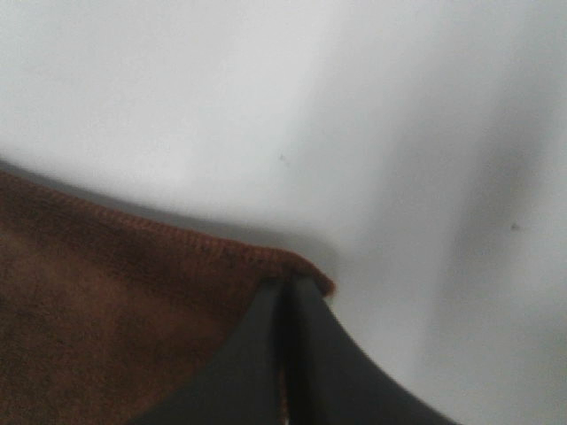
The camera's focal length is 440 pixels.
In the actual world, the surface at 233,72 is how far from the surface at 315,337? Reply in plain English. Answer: Measured point to point, the surface at 233,72 and the surface at 315,337 are 0.090 meters apart.
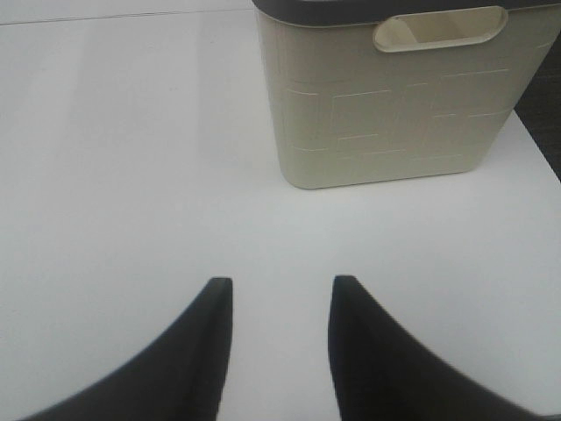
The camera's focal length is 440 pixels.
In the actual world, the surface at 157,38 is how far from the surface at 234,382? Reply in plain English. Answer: Measured point to point, the surface at 157,38 and the surface at 234,382 are 0.482 meters apart.
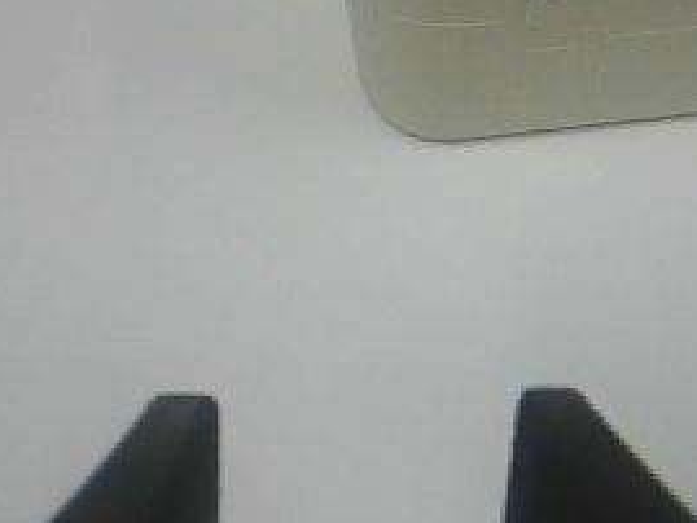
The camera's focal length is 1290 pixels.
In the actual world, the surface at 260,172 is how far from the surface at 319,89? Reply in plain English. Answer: Measured point to point, the surface at 260,172 and the surface at 319,89 are 0.042 meters apart.
